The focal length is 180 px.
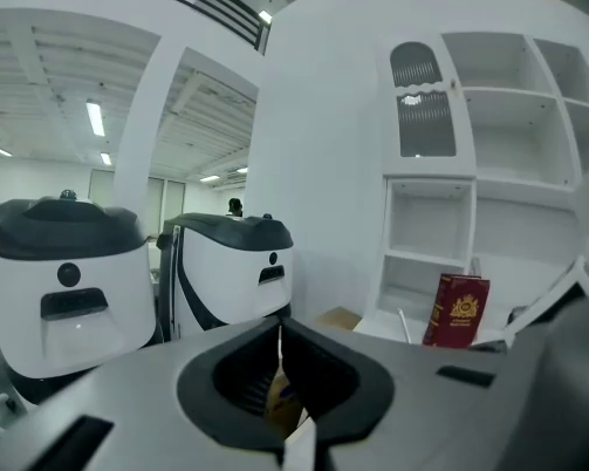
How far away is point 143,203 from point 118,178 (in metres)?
0.228

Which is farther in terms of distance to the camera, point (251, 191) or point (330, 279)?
point (251, 191)

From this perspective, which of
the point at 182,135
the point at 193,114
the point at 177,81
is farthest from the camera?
the point at 182,135

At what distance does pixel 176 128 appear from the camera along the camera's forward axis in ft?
8.352

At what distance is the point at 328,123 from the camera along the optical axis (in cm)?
102.5

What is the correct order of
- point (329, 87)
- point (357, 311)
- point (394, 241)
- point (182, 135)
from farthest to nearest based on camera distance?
point (182, 135) > point (329, 87) > point (357, 311) > point (394, 241)

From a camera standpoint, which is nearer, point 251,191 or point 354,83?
point 354,83

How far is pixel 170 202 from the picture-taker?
5.142 metres

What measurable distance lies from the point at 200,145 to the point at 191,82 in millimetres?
2178

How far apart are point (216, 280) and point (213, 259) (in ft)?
0.267

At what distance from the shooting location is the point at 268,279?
76.5 cm

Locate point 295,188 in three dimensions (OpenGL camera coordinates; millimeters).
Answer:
(10, 327, -1192)

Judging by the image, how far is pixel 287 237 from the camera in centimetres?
89.0

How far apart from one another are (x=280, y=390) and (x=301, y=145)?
131.8 centimetres

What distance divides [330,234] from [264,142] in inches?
40.11

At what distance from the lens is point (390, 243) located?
0.655 m

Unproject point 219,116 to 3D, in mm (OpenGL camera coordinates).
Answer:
(-1166, 1903, -2334)

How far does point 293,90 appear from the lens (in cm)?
121.0

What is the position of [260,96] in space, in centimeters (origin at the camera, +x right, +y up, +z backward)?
(-32.1, 141.2, -148.7)

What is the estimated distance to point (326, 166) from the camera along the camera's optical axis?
1046mm

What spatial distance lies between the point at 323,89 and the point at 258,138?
714 mm

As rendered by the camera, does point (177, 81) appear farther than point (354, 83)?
Yes

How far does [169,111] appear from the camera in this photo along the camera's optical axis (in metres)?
1.895
